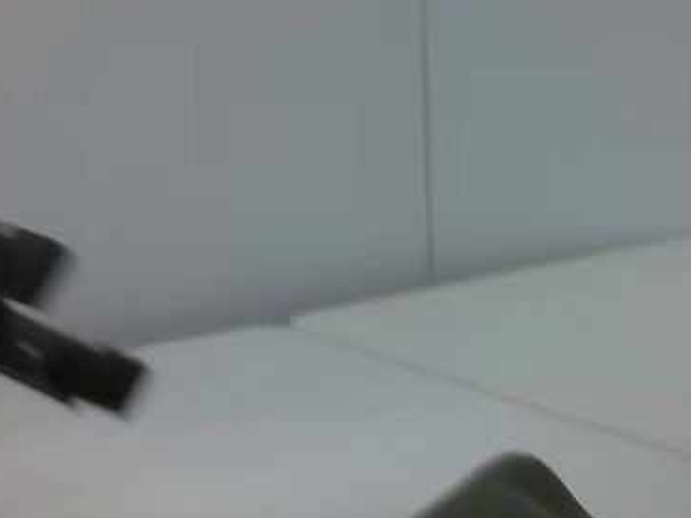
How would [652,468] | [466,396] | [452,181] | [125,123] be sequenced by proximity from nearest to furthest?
[652,468]
[466,396]
[125,123]
[452,181]

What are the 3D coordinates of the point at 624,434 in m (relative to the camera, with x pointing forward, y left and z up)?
(0.644, -0.156, -0.098)

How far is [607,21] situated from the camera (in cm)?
110.9

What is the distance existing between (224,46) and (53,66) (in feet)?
0.457

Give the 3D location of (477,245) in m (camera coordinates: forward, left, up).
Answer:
(1.076, -0.125, 0.012)

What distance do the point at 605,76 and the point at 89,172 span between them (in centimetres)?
53.1

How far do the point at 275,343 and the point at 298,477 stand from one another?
298 mm

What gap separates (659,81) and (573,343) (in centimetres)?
41.7

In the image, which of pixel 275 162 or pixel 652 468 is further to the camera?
pixel 275 162

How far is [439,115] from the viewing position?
102.7cm

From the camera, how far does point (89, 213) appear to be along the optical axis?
87.0 centimetres

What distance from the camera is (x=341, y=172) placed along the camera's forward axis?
98.3 centimetres

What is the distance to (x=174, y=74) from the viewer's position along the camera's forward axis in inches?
34.93

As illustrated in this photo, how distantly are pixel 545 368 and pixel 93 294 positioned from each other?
34.7 centimetres

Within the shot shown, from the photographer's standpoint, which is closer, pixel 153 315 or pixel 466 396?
pixel 466 396

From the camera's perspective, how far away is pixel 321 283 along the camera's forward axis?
0.989 metres

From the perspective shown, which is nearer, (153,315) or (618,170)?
(153,315)

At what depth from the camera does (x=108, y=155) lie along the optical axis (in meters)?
0.870

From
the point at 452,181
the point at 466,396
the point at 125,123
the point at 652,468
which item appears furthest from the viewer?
the point at 452,181

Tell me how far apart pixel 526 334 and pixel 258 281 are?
22.7 centimetres

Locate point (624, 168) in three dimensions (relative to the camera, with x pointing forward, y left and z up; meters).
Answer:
(1.154, -0.284, 0.092)

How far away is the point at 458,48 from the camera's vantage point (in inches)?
40.38

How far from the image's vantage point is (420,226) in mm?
1038
